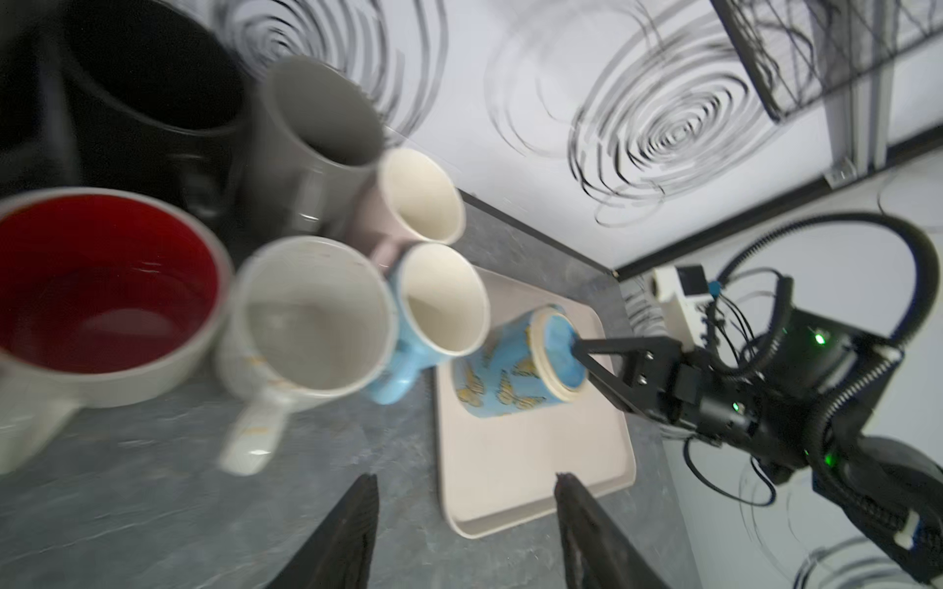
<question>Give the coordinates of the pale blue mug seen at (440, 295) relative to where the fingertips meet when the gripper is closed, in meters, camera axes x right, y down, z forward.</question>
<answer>[-0.024, -0.054, 0.196]</answer>
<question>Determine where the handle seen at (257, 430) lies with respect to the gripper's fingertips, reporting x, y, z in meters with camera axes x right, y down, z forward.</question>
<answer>[-0.099, 0.007, 0.062]</answer>
